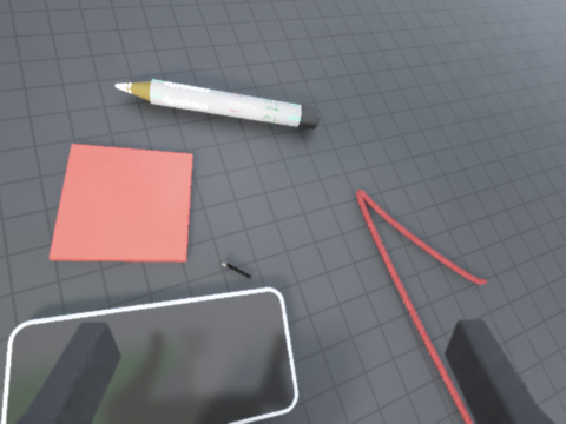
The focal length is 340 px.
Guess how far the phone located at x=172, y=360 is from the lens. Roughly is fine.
approximately 19 centimetres

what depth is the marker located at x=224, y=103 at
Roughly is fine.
approximately 24 centimetres

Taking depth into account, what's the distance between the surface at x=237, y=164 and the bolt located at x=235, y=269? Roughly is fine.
approximately 8 centimetres

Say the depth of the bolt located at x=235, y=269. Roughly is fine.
approximately 22 centimetres

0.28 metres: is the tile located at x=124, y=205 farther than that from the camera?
no

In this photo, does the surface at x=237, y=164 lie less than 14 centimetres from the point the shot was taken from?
no

